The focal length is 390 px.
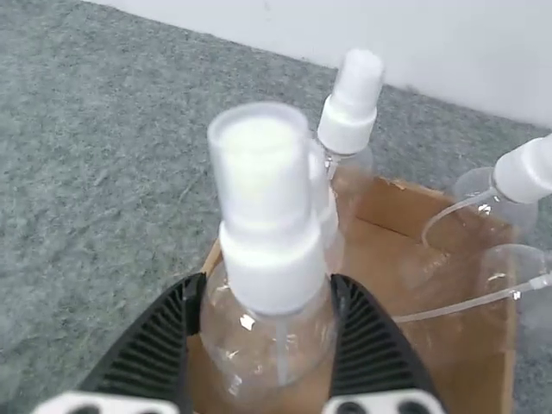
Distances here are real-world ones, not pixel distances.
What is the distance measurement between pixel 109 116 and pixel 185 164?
8.4 centimetres

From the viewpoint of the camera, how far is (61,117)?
317 mm

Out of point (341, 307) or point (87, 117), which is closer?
point (341, 307)

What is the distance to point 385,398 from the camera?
0.268ft

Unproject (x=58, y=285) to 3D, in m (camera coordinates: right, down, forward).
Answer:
(-0.143, 0.049, 0.247)

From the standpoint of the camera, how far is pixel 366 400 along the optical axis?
0.082 meters

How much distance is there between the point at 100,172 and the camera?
0.956 ft

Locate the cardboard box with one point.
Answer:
(388,205)

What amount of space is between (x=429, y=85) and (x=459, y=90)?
0.093ft

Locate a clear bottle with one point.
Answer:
(259, 332)

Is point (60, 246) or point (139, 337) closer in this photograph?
point (139, 337)

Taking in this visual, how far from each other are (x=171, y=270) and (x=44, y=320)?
7.9 cm

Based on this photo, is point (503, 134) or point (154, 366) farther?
point (503, 134)

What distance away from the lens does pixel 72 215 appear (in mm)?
274

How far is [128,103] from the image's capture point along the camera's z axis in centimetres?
32.9

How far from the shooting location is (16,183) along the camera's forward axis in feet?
0.930

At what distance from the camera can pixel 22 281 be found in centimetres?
24.7

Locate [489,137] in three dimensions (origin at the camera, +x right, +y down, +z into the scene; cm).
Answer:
(18.4, -6.3, 35.1)

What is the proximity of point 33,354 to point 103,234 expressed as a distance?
81mm
